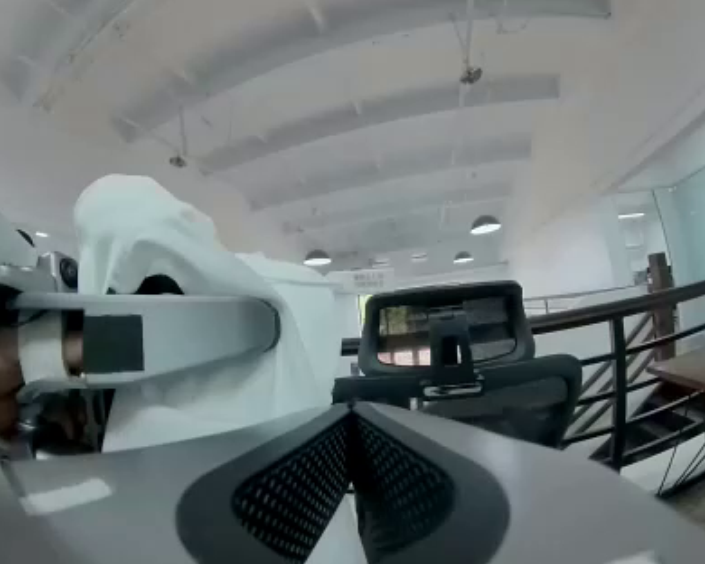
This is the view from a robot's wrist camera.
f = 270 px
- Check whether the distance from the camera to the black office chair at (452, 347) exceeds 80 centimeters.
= No.
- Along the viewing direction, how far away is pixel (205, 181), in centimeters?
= 415.5
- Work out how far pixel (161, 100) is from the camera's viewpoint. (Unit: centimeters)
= 241.8
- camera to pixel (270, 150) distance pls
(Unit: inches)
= 147.2
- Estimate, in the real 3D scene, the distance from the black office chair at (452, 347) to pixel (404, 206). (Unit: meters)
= 5.801
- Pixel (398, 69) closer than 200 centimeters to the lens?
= No.
